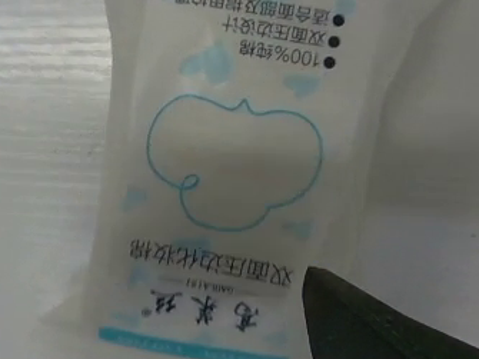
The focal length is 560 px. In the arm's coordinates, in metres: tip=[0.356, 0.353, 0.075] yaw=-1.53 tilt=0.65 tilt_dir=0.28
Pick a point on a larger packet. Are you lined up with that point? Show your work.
Larger packet: at (259, 39)
Going straight down, the gripper lands at: (150, 266)
Gap right in the image ≈ 0.028 m
Gap up in the image ≈ 0.063 m
Image right, in the arm's axes = (cos(yaw), sin(yaw)) = (cos(-1.53), sin(-1.53)) = (0.041, -0.999)
Image up, in the arm's axes = (-sin(yaw), cos(yaw)) = (0.999, 0.041)
Move = gap right × image right + gap up × image up = 0.028 × (0.041, -0.999) + 0.063 × (0.999, 0.041) = (0.064, -0.025) m
Target = tip + move = (0.356, 0.353) + (0.064, -0.025) = (0.420, 0.328) m
Distance to move = √(0.064² + (-0.025)²) = 0.069 m
Lined up (within 0.02 m)? 0.069 ≥ 0.02, so no
